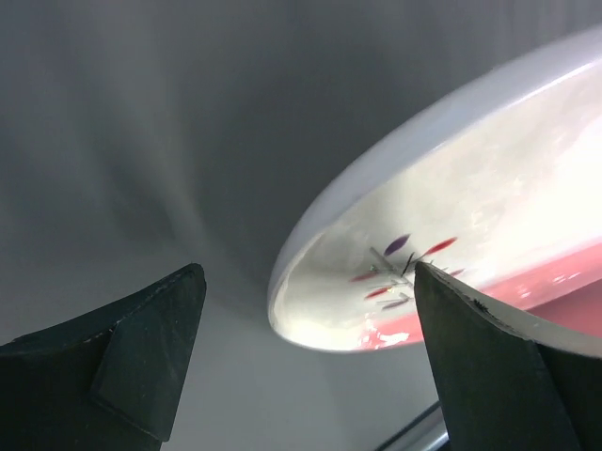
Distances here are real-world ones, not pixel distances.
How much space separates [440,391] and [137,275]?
0.411 ft

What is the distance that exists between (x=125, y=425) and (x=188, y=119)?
109 millimetres

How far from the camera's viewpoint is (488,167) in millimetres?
103

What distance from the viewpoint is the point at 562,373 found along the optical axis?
2.41 inches

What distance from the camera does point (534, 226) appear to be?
143 millimetres

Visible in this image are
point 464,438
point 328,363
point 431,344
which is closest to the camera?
point 464,438

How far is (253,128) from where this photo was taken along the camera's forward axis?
16.1 centimetres

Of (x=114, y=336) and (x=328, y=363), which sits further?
(x=328, y=363)

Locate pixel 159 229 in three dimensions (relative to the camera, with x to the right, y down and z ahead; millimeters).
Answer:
(-61, 2, 154)

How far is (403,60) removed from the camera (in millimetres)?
188

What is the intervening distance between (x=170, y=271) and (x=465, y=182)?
12.3 centimetres

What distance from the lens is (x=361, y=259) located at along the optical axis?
12.9 cm

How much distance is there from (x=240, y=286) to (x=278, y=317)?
0.155 feet

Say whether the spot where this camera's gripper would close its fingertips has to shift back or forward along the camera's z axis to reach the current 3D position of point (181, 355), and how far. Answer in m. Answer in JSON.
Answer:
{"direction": "back", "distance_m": 0.026}

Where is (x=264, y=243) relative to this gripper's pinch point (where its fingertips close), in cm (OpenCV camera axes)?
(-2.1, -1.1, 2.9)

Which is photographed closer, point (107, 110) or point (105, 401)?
point (105, 401)

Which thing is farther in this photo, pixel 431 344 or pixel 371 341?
pixel 371 341

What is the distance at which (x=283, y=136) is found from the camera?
16.9 centimetres

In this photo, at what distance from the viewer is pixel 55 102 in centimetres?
12.6

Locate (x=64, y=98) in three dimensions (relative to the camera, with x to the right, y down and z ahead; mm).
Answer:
(-85, -45, 127)

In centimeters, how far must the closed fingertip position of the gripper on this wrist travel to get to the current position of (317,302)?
1.2

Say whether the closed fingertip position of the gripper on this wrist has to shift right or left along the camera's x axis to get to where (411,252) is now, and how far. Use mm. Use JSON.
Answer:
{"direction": "right", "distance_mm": 38}

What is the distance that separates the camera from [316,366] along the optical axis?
0.215 meters

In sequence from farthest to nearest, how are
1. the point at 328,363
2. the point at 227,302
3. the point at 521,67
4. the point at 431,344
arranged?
the point at 328,363 > the point at 227,302 > the point at 431,344 > the point at 521,67

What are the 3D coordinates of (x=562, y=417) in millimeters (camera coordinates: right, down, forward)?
(44, 33, 63)

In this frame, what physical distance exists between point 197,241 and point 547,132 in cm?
13.4
